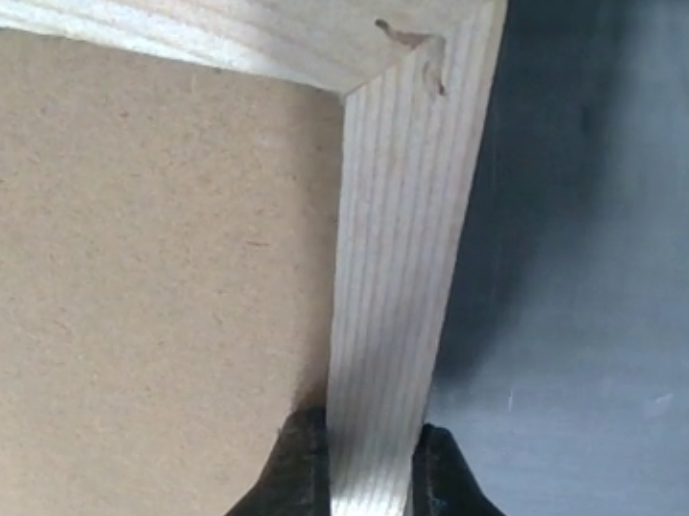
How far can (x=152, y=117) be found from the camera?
116 mm

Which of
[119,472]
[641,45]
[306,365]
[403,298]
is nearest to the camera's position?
[641,45]

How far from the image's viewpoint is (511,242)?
0.122m

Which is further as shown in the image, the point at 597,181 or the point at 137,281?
the point at 137,281

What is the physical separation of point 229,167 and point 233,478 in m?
0.081

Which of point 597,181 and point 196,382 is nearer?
point 597,181

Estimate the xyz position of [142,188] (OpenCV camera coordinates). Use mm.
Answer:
(-29, -10, 125)

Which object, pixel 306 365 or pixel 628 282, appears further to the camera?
pixel 306 365

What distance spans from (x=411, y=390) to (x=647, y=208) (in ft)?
0.151

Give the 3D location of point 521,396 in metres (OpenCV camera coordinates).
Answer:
(0.031, 0.025, 0.145)

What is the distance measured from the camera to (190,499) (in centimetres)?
18.4

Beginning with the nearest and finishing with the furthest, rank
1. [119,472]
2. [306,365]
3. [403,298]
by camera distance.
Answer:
[403,298] < [306,365] < [119,472]

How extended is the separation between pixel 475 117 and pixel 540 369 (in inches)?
2.15

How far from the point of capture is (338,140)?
0.365ft

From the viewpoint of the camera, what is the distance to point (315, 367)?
14.2 cm

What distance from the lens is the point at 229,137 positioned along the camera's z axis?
11.6 centimetres

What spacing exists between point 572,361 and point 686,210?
0.115 ft

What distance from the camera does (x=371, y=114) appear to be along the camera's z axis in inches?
4.14

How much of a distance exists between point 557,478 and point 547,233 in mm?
63

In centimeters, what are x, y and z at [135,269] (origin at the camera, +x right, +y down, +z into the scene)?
(-3.4, 0.2, 13.7)

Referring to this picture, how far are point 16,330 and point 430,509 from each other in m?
0.093

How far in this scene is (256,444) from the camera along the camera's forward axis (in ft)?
0.536

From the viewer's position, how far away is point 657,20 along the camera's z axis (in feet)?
0.315
